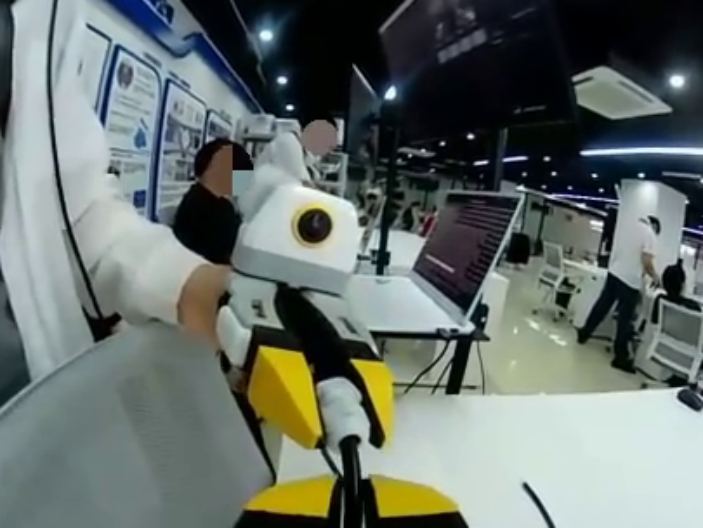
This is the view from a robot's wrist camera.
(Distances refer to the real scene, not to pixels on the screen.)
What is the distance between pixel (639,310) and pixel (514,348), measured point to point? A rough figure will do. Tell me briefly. Straight line: 1.4 m.
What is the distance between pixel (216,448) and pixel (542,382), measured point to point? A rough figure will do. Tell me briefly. Straight line: 2.7 m.
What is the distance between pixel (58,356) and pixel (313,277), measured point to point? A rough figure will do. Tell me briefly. Straight line: 0.2 m.
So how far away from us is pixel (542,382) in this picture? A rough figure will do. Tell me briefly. Estimated at 2.4 m.
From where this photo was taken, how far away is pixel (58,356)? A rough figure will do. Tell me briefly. 0.2 m, roughly.
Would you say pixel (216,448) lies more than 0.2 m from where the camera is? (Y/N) Y
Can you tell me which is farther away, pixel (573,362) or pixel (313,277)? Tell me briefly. That's pixel (573,362).
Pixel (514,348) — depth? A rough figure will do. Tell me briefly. I'd say 3.0 m.
